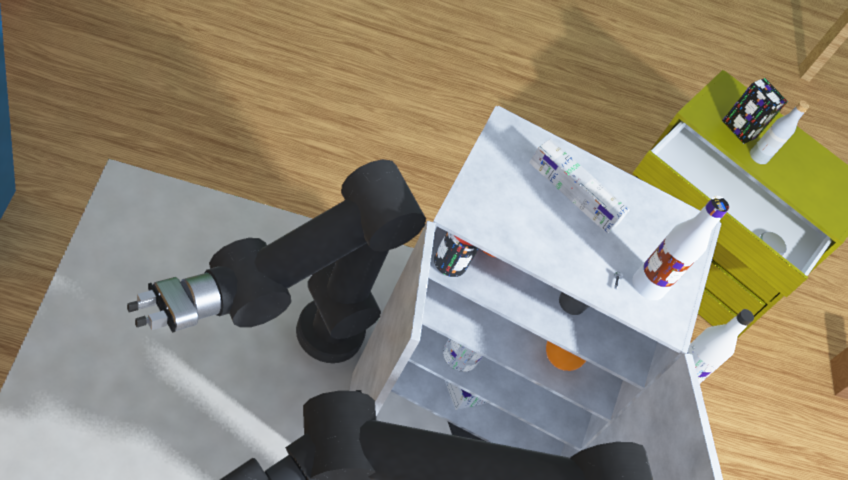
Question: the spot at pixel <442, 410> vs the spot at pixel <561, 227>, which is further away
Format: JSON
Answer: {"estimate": "spot at pixel <442, 410>"}

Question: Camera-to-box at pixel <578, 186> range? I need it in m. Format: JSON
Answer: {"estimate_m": 1.65}

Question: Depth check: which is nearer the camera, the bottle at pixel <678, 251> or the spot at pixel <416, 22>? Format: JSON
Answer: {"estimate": "bottle at pixel <678, 251>"}

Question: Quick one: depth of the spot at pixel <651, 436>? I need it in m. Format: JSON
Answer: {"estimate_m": 1.63}

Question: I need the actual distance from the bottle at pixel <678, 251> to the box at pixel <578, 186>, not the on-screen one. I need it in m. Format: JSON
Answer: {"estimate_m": 0.23}

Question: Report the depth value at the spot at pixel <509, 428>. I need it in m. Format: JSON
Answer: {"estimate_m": 2.01}

